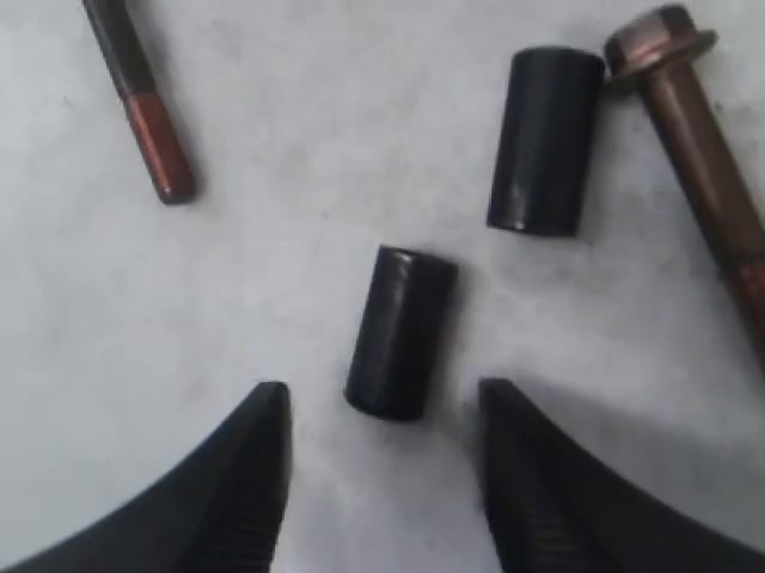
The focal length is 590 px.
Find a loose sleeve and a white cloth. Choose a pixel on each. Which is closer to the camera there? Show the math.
Loose sleeve: at (401, 333), depth ≈ 11.7 cm
White cloth: at (276, 239), depth ≈ 14.3 cm
Compare the depths: 11.7 < 14.3
Closer to the camera: loose sleeve
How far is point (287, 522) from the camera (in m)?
0.14
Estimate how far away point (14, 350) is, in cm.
16.8
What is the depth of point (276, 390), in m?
0.11
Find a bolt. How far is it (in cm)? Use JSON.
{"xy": [699, 143], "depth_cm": 10.6}
